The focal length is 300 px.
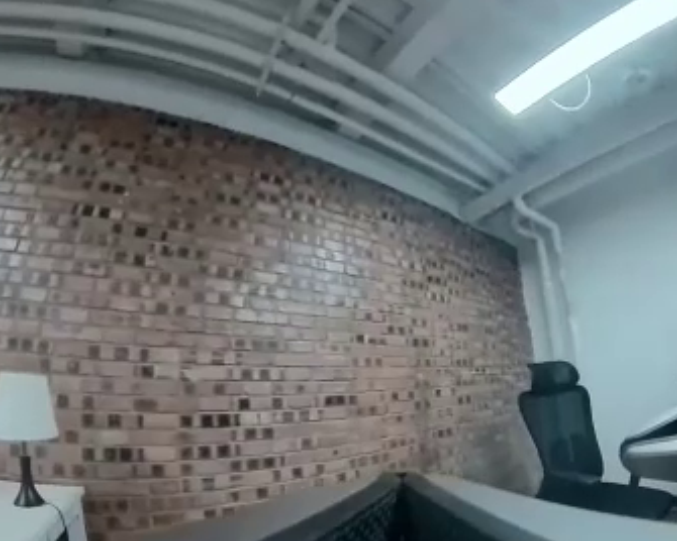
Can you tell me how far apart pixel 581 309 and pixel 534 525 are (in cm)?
269.8

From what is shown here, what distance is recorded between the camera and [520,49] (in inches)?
61.06

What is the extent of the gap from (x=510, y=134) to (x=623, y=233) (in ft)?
4.023

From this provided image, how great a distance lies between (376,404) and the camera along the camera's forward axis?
1435mm

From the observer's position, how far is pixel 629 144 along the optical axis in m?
1.441

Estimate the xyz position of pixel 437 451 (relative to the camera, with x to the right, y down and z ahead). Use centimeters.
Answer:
(54.3, 103.6, 148.5)

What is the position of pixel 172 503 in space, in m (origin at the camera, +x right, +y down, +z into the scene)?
(-0.661, 0.820, 0.898)

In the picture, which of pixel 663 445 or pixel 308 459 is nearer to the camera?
pixel 663 445

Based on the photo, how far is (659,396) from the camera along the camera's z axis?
1.266 meters

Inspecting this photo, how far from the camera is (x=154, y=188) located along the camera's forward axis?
1326 millimetres

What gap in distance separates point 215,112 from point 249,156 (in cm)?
33.1

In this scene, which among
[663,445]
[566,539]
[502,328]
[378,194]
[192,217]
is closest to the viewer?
[566,539]

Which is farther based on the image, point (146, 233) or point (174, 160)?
point (174, 160)

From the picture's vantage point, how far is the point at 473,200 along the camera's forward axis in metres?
2.312

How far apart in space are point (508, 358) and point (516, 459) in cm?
80.9

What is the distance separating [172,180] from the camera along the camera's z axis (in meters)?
1.378

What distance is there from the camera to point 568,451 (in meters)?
1.089

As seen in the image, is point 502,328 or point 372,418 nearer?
point 372,418

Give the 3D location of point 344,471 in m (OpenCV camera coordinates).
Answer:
(-0.003, 0.921, 1.226)

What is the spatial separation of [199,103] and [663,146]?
2.768 m

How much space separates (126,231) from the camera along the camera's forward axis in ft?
3.958

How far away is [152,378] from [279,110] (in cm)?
159.8

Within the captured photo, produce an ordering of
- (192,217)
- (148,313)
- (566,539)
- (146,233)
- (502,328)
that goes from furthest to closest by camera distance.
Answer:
(502,328), (192,217), (146,233), (148,313), (566,539)
